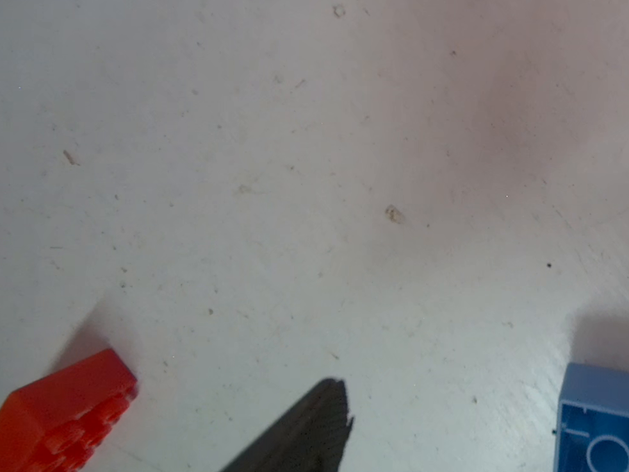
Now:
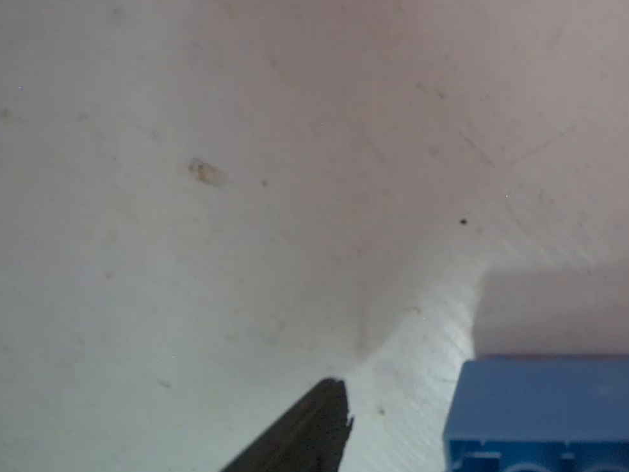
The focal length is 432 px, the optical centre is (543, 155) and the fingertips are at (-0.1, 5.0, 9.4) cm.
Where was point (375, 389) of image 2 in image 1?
[474, 381]
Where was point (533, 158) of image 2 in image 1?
[599, 227]
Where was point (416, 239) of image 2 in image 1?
[516, 274]
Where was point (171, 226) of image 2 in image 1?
[367, 247]
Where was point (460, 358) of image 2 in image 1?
[537, 365]
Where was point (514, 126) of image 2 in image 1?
[588, 205]
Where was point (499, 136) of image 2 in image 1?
[578, 211]
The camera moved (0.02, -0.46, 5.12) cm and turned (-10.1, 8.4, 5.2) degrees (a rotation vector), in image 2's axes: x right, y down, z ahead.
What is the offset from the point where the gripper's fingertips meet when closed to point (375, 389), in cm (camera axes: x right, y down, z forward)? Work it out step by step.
Match in image 1: (474, 381)
Lens distortion: small
With the camera's turn undone = (474, 381) rotated by (10.1, -8.4, -5.2) degrees = (431, 304)
Disparity in y = 304 - 389 = -85 px
Pixels from centre = 304 - 155 = 149 px
Depth = (focal length * move down - pixels from centre * move ahead) / disparity = (432 * (-0.46) - 149 * 5.12) / (-85) = (-198.72 - 762.88) / (-85) = -961.6 / (-85) = 11.3 cm
Right of the camera ≈ -4.4 cm
Down from the camera ≈ 5.7 cm
Offset = (right, down, depth) - fingertips = (-4.4, 5.7, 11.3) - (-0.1, 5.0, 9.4) = (-4.3, 0.7, 1.9) cm
Between the fingers? maybe
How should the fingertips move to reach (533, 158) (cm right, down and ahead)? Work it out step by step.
Match in image 1: (599, 227)
Lens distortion: small, but non-square pixels can throw off triangulation
Depth ≈ 9.2 cm
Right of the camera = (x - centre x) * depth / focal length = (533 - 543) * 9.2 / 432 = -0.2 cm
Down from the camera = (y - centre y) * depth / focal length = (158 - 155) * 9.2 / 432 = 0.1 cm
Offset = (right, down, depth) - fingertips = (-0.2, 0.1, 9.2) - (-0.1, 5.0, 9.4) = (-0.1, -4.9, -0.2) cm
Between the fingers? no
